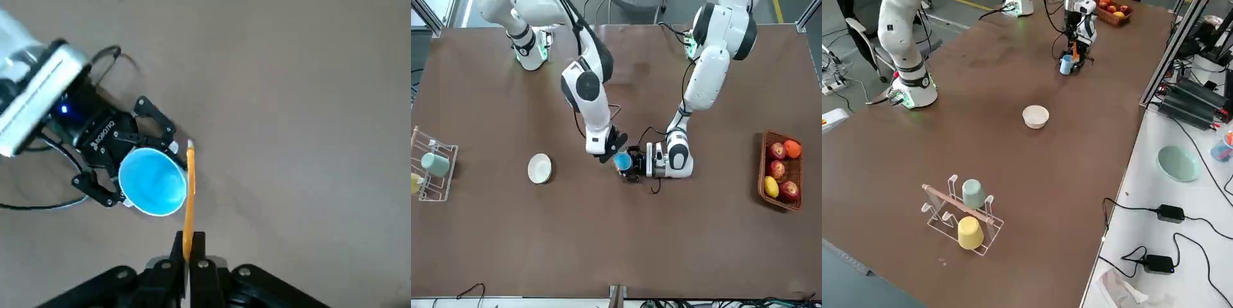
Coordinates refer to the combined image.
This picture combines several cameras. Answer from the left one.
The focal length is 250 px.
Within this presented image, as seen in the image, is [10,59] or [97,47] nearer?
[10,59]

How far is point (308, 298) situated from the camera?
0.09 meters

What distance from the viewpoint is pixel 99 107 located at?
11.73 inches

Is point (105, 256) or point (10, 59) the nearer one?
point (10, 59)

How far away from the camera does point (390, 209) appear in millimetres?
341

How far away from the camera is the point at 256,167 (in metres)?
0.35

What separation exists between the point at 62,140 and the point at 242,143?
0.772 feet

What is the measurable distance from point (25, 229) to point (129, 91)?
267 millimetres

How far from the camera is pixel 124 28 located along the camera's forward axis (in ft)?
1.20

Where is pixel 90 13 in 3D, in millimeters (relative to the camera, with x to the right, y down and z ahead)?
(-175, -214, 371)

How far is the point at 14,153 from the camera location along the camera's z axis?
23.5cm

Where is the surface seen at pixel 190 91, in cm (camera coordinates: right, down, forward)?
(-2.3, -9.1, 36.0)

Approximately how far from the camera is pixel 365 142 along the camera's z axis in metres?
0.34

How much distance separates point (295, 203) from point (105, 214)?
0.911 ft

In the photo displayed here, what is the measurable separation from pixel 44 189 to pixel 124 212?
0.13m

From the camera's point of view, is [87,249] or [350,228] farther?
[87,249]

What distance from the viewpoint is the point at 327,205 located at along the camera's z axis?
1.138 ft
